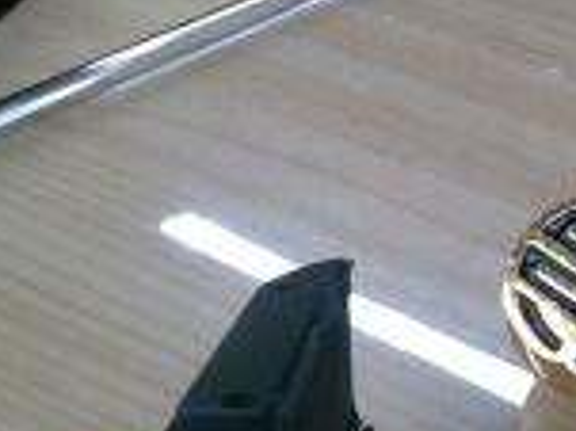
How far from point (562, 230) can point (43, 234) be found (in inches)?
4.38

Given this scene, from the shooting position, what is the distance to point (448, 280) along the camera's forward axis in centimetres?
14.9

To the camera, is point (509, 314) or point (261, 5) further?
point (261, 5)

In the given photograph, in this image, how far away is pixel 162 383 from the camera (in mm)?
153

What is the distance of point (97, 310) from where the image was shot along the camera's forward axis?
16.7 centimetres

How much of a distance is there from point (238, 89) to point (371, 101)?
0.03 meters

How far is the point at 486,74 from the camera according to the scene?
7.02 inches

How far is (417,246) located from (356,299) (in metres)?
0.02

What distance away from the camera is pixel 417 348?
142mm

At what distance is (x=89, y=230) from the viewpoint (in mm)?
181

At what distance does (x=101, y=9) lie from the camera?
22.8 cm

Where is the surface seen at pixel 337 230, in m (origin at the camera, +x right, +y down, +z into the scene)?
(0.010, 0.003, 0.163)

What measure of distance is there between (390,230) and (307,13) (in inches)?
2.80

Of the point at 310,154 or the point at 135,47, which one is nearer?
the point at 310,154

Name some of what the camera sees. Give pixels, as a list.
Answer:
- clear glass lid (246, 146)

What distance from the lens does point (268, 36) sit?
205mm

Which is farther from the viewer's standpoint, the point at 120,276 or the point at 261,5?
the point at 261,5

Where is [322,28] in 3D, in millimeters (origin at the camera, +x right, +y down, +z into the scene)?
(9, -44, 202)
